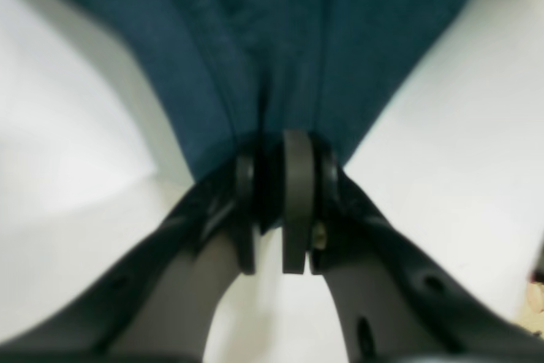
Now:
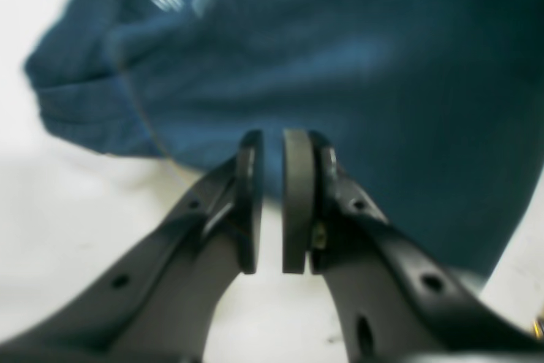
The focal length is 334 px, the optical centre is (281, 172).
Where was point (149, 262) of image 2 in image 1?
on the gripper
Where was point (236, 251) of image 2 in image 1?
on the gripper
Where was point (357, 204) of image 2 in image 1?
on the gripper
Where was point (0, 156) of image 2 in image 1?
out of view
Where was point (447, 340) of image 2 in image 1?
on the gripper
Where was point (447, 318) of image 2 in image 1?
on the gripper
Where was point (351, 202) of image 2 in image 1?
on the gripper
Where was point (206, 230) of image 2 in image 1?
on the gripper
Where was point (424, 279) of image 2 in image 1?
on the gripper
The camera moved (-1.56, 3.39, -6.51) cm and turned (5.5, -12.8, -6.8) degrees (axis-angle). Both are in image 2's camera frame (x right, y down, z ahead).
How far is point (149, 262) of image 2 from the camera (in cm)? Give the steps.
Match in image 1: it moves with the camera, so can't triangulate
Estimated depth ≈ 6.5 cm
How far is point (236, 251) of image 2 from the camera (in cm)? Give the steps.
Match in image 1: it moves with the camera, so can't triangulate
Estimated depth ≈ 9.4 cm
